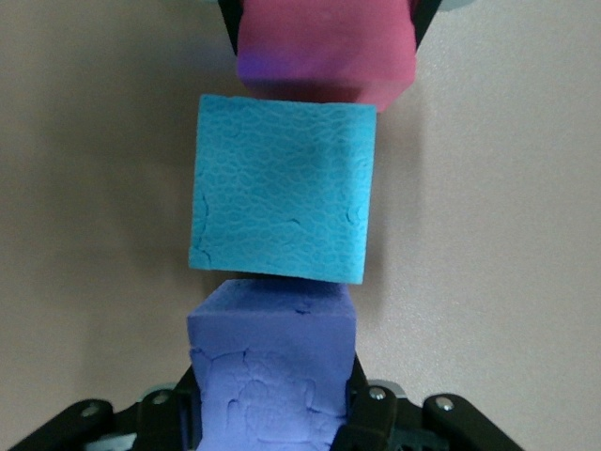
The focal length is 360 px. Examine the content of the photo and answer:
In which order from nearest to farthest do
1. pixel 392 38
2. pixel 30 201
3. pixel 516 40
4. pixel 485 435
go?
pixel 485 435 → pixel 392 38 → pixel 516 40 → pixel 30 201

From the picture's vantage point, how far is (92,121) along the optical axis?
0.19 meters

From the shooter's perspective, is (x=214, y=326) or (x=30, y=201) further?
(x=30, y=201)

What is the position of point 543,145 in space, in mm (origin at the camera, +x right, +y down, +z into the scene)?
(114, -39, 171)

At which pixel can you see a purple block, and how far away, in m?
[273, 361], 0.119 m

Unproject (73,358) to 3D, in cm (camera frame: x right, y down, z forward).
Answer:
(-12.3, 7.0, 19.3)

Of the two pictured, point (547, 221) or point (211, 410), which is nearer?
point (211, 410)

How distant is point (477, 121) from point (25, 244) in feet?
0.79

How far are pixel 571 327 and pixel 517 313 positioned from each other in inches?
1.02

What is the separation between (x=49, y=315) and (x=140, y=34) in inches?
6.10

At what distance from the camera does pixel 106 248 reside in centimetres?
18.9

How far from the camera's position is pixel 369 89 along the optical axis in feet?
0.40

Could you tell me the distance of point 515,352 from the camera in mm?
176

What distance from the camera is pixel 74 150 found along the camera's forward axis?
0.19 m

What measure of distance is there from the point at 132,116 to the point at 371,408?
0.17 meters

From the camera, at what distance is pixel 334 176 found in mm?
118

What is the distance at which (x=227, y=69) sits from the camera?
180 millimetres

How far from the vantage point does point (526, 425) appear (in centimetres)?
17.7
